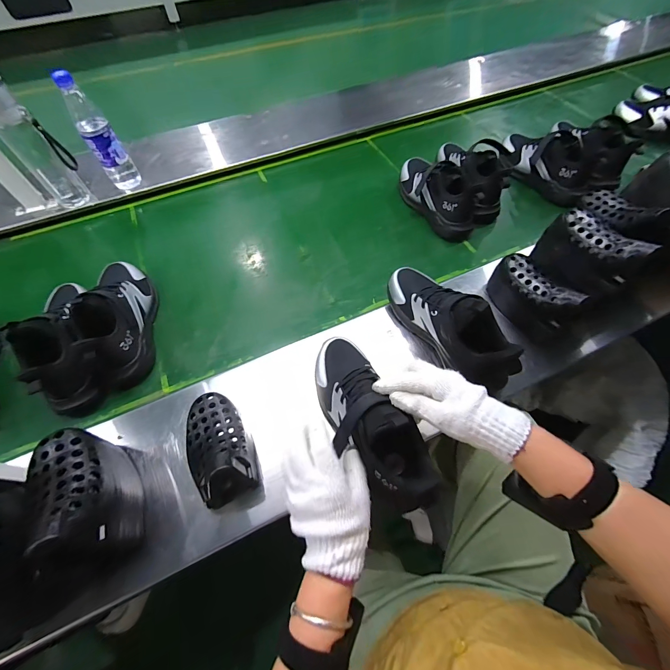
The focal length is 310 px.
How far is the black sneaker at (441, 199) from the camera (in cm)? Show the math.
Edge pixels: (404, 162), (473, 231)
Real span parallel to the image plane ≈ 22.1 cm
Span in the image = √((473 − 404)² + (231 − 162)²) = 98 px
Depth = focal length × real span / span in the image = 310 × 22.1 / 98 = 69.9 cm
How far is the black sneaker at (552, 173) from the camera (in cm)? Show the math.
Edge pixels: (506, 160), (590, 160)
Real span parallel to the image plane ≈ 20.1 cm
Span in the image = 590 − 506 = 84 px
Depth = focal length × real span / span in the image = 310 × 20.1 / 84 = 74.2 cm
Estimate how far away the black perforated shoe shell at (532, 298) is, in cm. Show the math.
Edge pixels: (497, 265), (577, 317)
Real span parallel to the image plane ≈ 15.7 cm
Span in the image = √((577 − 497)² + (317 − 265)²) = 95 px
Depth = focal length × real span / span in the image = 310 × 15.7 / 95 = 51.2 cm
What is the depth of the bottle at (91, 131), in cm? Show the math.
Edge pixels: (55, 70), (135, 189)
Real span parallel to the image plane ≈ 31.4 cm
Span in the image = √((135 − 55)² + (189 − 70)²) = 143 px
Depth = focal length × real span / span in the image = 310 × 31.4 / 143 = 68.1 cm
